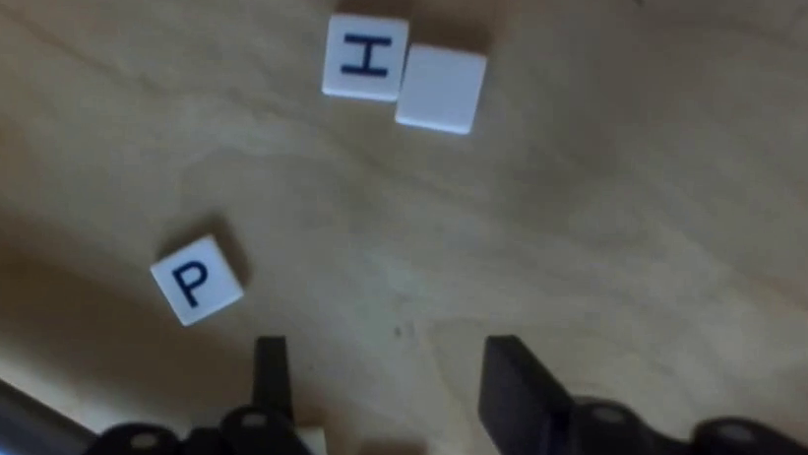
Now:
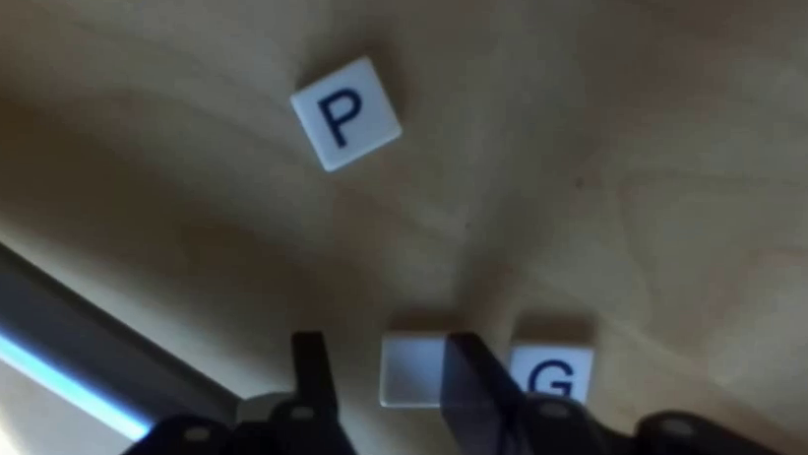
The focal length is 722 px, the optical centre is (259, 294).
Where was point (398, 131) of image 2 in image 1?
[240, 294]
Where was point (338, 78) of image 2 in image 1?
[187, 252]
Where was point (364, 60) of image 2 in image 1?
[208, 238]
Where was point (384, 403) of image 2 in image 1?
out of view
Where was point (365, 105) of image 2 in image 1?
[210, 274]
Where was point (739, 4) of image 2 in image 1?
[509, 190]
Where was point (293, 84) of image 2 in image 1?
[153, 257]
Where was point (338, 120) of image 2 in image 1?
[189, 286]
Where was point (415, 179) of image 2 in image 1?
[261, 330]
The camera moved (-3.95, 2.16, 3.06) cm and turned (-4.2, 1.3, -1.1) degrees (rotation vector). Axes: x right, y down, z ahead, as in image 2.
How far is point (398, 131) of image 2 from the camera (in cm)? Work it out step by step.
Match in image 1: (240, 294)
Lens distortion: small
Corrected for the turn = (240, 294) rotated by (4.2, -1.3, 1.1) degrees = (224, 240)
Parallax in x = 224 - 398 = -174 px
Pixels from centre = 224 - 259 = -35 px
Depth = (focal length * move right - pixels from centre * move ahead) / parallax = (722 * (-3.95) - (-35) * 3.06) / (-174) = (-2851.9 - (-107.1)) / (-174) = -2744.8 / (-174) = 15.8 cm
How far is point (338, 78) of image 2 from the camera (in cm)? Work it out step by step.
Match in image 1: (187, 252)
Lens distortion: small
Corrected for the turn = (187, 252) rotated by (4.2, -1.3, 1.1) degrees = (171, 197)
Parallax in x = 171 - 338 = -167 px
Pixels from centre = 171 - 259 = -88 px
Depth = (focal length * move right - pixels from centre * move ahead) / parallax = (722 * (-3.95) - (-88) * 3.06) / (-167) = (-2851.9 - (-269.28)) / (-167) = -2582.62 / (-167) = 15.5 cm
